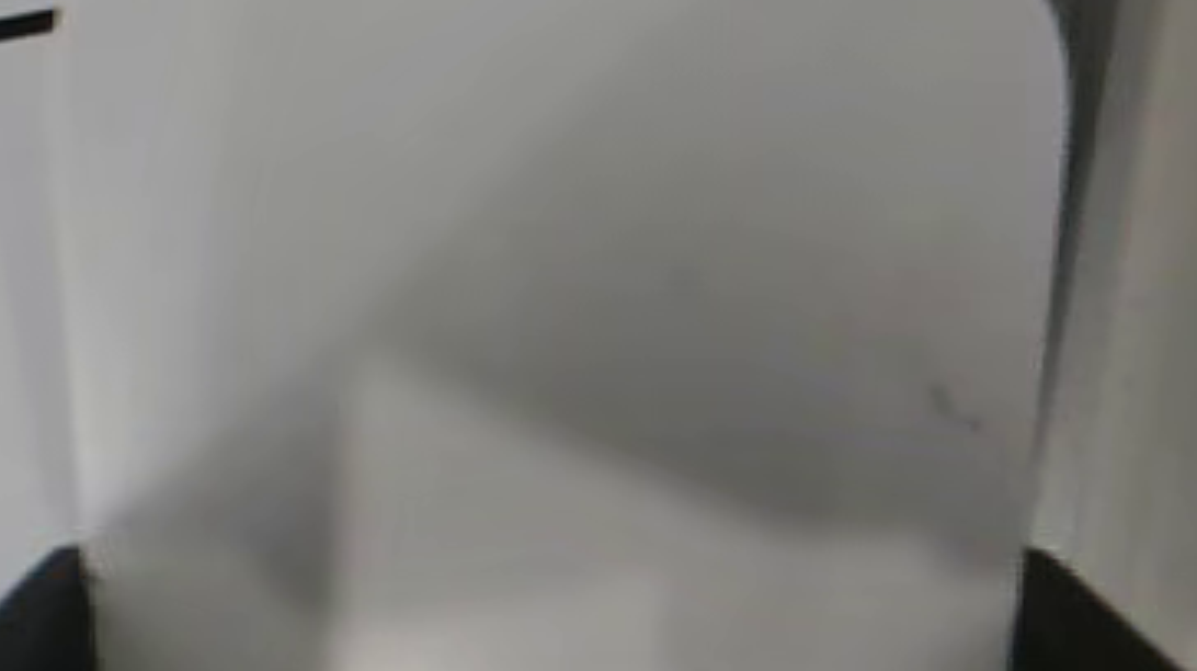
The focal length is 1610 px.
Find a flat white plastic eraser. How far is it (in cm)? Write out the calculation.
Location: (554, 406)
Opposite edges: (93, 503), (1027, 503)
Size in the image = 1027 − 93 = 934 px
True size ≈ 5.9 cm
Distance = focal length × true size ÷ size in the image = 1610 × 5.9 ÷ 934 = 10.2 cm
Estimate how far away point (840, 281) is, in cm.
9.8
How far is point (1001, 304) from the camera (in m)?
0.10
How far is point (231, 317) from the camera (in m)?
0.10
